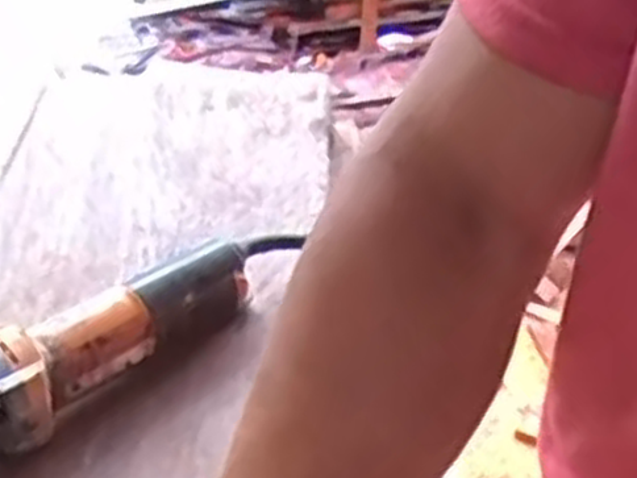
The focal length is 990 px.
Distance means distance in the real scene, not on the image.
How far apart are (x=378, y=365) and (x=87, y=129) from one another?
0.67 m

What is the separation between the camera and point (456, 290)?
1.241ft

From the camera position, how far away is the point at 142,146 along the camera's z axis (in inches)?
37.04

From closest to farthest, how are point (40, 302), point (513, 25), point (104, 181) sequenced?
point (513, 25), point (40, 302), point (104, 181)

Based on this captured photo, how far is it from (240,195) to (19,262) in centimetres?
20.4

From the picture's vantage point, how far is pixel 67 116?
98.8cm

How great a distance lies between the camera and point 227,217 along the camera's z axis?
2.781 ft

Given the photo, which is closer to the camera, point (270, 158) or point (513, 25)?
point (513, 25)

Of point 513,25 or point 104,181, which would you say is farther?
point 104,181

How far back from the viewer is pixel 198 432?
25.71 inches

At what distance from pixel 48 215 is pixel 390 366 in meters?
0.54

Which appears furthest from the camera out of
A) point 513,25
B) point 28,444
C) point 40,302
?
point 40,302

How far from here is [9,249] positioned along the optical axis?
801 millimetres

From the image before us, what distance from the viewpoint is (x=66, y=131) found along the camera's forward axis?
0.96 m

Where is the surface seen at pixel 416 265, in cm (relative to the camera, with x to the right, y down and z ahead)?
(3.6, 1.0, 37.2)

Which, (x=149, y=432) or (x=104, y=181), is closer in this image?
(x=149, y=432)

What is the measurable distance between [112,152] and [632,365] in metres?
0.67

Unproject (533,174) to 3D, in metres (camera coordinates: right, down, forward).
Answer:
(0.076, -0.023, 0.363)

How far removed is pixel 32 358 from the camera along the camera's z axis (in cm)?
60.1

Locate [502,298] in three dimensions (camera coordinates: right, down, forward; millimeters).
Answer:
(69, 23, 386)

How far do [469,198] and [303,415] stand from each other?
101 millimetres

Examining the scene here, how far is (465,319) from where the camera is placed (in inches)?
15.06

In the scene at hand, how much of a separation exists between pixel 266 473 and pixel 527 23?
0.609 feet
